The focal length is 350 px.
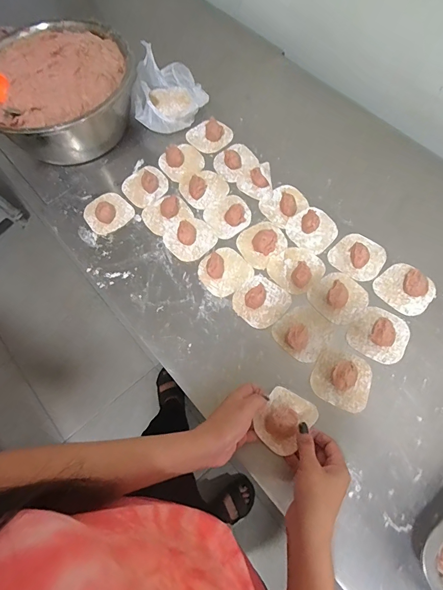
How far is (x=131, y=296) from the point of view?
55.6cm

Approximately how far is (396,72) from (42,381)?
145.9 centimetres

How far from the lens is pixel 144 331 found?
1.751ft

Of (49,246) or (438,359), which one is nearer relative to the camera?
(438,359)

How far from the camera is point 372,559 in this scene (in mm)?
411

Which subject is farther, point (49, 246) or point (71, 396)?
point (49, 246)

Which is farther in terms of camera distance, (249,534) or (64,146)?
(249,534)

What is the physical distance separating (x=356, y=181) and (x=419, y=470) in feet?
1.527

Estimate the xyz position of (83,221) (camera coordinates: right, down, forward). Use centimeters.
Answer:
(-24.0, -12.8, 61.5)

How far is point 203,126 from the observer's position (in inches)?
26.63

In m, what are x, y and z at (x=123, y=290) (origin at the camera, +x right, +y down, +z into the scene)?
(-0.155, -0.008, 0.560)

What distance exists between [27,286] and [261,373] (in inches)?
52.95

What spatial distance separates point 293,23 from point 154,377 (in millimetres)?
1104

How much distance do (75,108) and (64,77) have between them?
59mm

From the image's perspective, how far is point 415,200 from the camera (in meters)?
0.602

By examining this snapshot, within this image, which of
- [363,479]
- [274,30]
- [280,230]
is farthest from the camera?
[274,30]

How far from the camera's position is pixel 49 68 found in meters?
0.618

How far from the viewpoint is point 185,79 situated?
0.700 metres

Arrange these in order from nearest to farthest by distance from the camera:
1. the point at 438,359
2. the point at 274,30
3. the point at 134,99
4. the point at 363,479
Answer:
the point at 363,479, the point at 438,359, the point at 134,99, the point at 274,30

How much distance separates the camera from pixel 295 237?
0.585m

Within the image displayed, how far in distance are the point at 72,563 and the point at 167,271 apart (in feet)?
1.442

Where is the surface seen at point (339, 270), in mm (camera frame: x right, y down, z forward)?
(187, -38, 556)

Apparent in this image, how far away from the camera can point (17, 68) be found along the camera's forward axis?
0.613 meters
